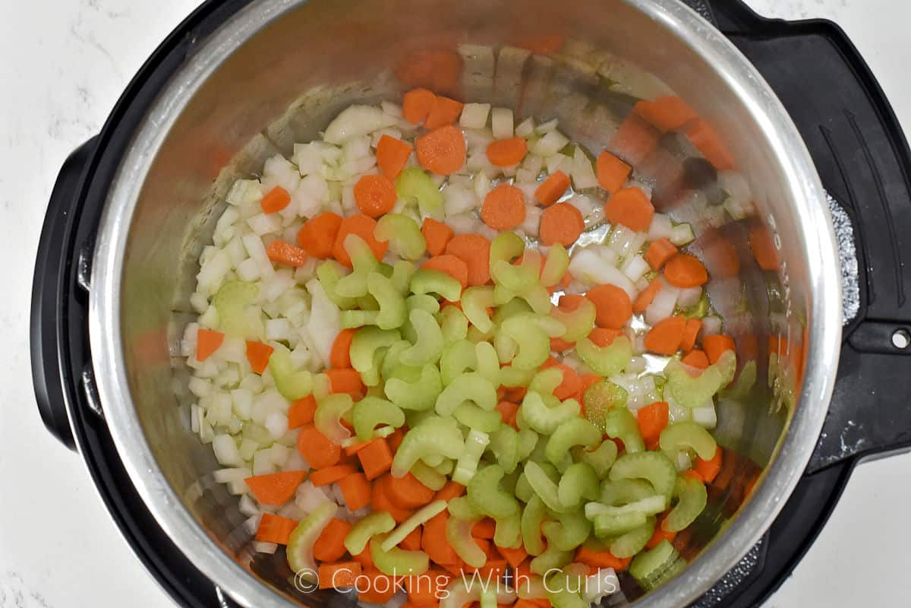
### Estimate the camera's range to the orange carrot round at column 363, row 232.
Around 40.6 cm

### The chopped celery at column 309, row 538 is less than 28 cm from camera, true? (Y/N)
N

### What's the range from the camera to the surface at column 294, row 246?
Around 41.4 cm

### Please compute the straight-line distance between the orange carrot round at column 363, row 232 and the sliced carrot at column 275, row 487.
Around 10.2 cm

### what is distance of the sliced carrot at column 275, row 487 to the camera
Around 38.8 cm

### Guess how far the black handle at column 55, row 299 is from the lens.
Around 35.9 cm

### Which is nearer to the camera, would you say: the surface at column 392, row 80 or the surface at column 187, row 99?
The surface at column 187, row 99

